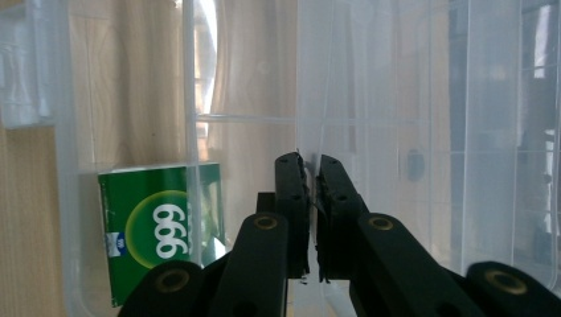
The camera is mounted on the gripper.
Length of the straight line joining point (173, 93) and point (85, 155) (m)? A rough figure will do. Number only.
0.09

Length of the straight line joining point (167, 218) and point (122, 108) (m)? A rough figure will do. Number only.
0.12

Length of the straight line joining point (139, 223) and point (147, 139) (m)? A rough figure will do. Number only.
0.10

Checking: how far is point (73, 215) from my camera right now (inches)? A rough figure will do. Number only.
8

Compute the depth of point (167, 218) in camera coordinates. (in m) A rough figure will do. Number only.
0.19

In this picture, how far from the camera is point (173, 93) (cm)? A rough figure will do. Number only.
26

